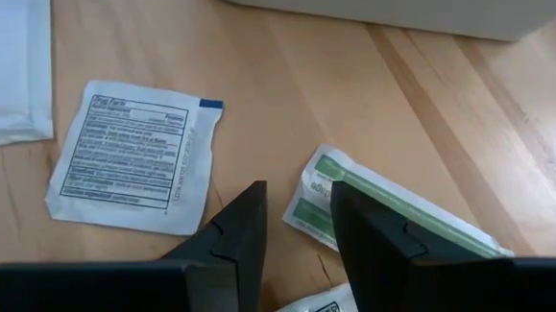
Suppose the larger white packet near [4, 53] is centered in the frame; which way should the camera turn to center the green strip near [403, 204] instead, right or left?

right

If this image were shown on a transparent display and viewed from its back, is the larger white packet near [4, 53] to the left or right of the green strip near [403, 204]?

right

